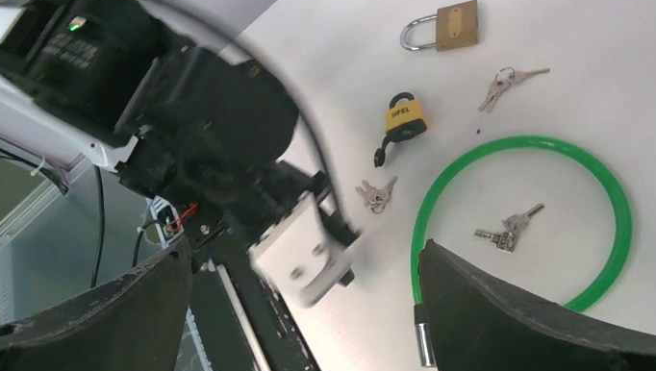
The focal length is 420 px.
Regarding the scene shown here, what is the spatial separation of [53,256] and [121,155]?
383 mm

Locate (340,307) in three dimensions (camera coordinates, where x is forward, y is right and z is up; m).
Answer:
(0.459, 0.013, -0.136)

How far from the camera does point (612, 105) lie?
0.429 m

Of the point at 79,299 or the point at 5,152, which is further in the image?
the point at 5,152

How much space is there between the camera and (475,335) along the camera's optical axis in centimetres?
9.8

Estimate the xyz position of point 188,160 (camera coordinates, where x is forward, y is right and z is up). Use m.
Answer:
(0.277, -0.095, 0.017)

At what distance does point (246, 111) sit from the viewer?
220 millimetres

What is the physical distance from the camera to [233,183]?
0.959 ft

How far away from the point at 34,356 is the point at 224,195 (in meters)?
0.244

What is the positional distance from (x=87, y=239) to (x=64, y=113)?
55.8 cm

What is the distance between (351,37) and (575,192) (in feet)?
1.253

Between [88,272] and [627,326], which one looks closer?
[627,326]

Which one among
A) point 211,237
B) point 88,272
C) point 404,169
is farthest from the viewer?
point 88,272

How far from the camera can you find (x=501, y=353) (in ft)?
0.278

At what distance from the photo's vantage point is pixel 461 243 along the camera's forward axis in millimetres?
433

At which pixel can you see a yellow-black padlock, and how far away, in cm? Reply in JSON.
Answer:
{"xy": [404, 119], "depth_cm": 49.6}

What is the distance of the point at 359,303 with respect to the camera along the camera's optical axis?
452 mm

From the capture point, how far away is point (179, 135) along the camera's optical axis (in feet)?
0.804
